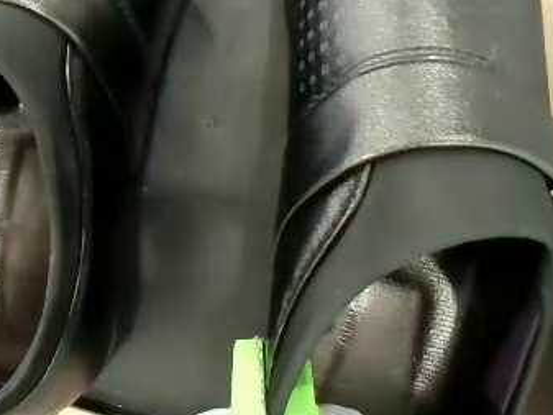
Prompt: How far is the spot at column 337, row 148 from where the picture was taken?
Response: 0.116 metres

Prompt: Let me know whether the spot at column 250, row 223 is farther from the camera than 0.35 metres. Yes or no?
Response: No

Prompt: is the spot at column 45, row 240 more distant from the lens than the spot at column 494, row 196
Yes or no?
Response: Yes

